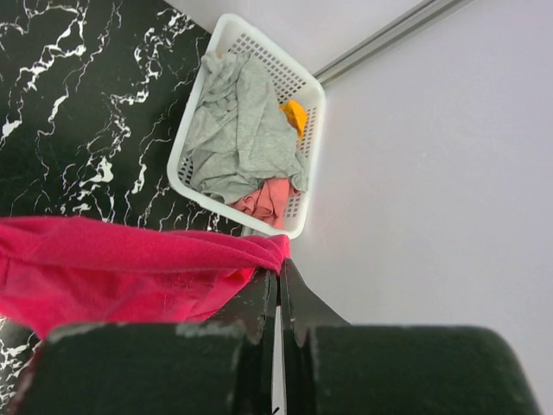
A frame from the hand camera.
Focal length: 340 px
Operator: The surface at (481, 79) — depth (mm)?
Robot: 435 mm from the camera.
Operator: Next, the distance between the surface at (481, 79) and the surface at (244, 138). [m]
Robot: Best guess: 0.346 m.
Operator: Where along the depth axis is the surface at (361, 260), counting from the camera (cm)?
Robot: Around 49.2 cm.
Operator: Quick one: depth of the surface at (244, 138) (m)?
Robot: Its depth is about 0.556 m.
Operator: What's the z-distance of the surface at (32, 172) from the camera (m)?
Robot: Approximately 0.459 m.
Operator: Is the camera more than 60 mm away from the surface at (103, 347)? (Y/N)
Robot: N
